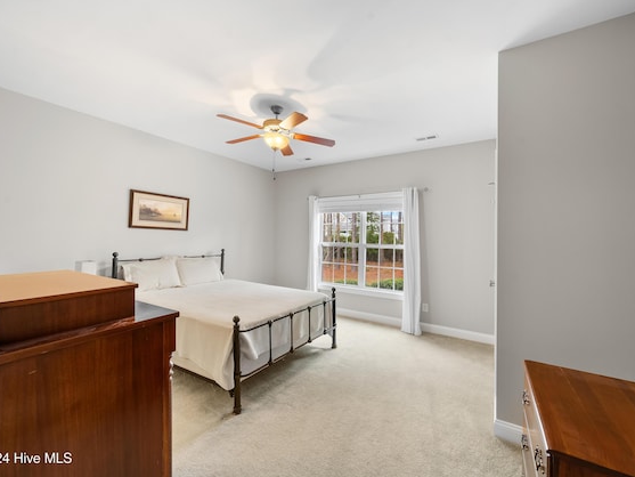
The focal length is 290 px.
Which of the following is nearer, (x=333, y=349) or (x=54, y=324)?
(x=54, y=324)

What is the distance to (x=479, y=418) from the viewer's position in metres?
2.18

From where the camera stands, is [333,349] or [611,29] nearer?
[611,29]

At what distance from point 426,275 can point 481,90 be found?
8.22ft

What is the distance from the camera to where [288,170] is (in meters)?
5.64

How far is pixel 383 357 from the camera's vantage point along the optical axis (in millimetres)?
3298

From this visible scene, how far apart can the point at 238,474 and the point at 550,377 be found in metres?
1.77

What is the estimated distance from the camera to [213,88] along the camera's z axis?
2.63 meters

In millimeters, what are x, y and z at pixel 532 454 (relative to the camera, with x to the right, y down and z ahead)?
(925, 923, 1190)

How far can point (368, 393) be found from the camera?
257 centimetres

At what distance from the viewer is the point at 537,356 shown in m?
1.83

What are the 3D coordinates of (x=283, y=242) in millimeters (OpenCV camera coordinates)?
(-648, 75, 5723)

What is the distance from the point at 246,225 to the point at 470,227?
3664 millimetres

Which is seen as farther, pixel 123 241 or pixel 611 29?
pixel 123 241

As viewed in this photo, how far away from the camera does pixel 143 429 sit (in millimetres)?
995

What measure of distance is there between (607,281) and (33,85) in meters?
4.76

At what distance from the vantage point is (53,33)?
203cm

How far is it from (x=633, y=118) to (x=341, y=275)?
4.08 meters

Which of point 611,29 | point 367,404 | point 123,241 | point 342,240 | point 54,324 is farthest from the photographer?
point 342,240

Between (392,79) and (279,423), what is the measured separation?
9.42 ft

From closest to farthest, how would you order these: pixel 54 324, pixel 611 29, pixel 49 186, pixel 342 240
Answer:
pixel 54 324
pixel 611 29
pixel 49 186
pixel 342 240

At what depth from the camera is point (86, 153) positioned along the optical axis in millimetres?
3411

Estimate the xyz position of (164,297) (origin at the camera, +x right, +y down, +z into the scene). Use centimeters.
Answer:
(-165, 64, 326)
